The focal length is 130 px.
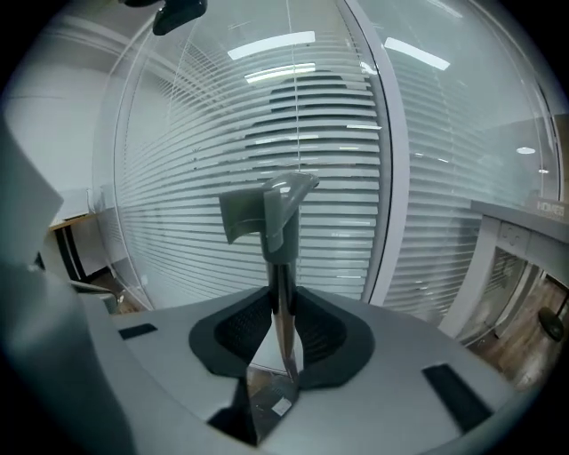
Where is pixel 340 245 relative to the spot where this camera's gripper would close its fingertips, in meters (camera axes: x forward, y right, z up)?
(0.137, 0.112, 0.013)

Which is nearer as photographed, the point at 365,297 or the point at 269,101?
the point at 269,101

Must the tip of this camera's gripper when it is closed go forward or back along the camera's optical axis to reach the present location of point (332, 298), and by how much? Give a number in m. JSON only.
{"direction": "back", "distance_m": 0.032}

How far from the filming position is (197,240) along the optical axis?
31.4 centimetres

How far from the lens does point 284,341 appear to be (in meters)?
0.100

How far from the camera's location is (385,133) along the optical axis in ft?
0.568

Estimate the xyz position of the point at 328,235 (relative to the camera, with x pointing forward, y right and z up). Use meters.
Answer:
(0.244, 0.079, -0.021)

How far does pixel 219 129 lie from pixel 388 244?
407mm

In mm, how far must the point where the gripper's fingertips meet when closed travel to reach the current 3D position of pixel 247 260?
206

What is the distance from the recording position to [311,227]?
24.6cm

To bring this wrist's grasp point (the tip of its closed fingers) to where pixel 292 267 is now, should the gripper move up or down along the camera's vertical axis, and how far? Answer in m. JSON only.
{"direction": "up", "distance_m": 0.025}

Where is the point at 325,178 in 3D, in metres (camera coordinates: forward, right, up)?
(0.222, 0.069, 0.081)

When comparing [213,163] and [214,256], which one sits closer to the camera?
[213,163]

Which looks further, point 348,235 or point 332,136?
point 348,235

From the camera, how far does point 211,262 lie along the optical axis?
1.050ft

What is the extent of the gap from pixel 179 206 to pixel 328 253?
1.266ft

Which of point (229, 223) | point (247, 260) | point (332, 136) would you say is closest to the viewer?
point (229, 223)

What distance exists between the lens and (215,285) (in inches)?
13.33

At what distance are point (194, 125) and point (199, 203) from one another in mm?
191

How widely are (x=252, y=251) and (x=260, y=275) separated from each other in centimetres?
6.0

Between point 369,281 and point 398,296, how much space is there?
109 millimetres

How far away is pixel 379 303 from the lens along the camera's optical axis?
23.9 cm

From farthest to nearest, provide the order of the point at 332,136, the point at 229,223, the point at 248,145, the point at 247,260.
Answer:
the point at 247,260, the point at 248,145, the point at 332,136, the point at 229,223

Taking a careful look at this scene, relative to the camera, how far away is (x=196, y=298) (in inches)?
14.98

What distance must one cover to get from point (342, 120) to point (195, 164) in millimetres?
321

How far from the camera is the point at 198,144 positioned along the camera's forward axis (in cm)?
24.9

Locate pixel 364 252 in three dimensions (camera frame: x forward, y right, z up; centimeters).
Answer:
(23.7, 15.3, -5.5)
